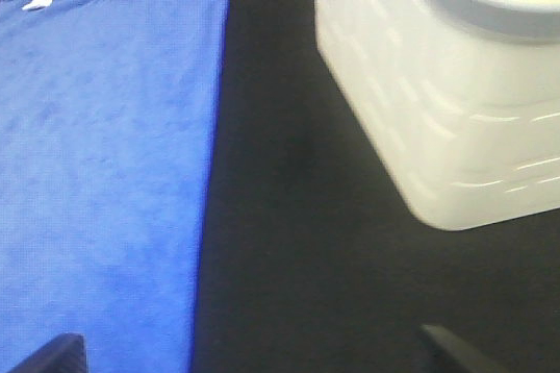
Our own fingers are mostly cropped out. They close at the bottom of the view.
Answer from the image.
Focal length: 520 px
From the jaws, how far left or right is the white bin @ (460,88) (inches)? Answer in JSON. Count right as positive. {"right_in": 5.0}
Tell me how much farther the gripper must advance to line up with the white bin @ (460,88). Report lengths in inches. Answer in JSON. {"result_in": 8.0}
